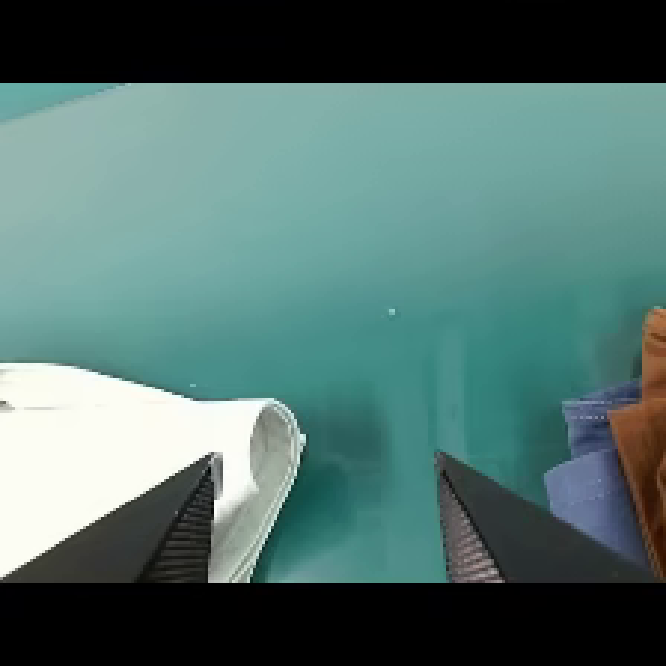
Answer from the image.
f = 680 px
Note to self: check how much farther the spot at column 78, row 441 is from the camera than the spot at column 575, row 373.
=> 0.079 meters
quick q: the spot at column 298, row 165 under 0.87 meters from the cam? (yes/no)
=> yes
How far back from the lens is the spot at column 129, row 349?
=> 0.480 meters
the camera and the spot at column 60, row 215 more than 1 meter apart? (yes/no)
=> no
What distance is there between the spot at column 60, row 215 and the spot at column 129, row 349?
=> 0.143 meters
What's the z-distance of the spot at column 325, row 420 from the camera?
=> 0.417 meters
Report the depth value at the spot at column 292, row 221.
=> 0.474 meters
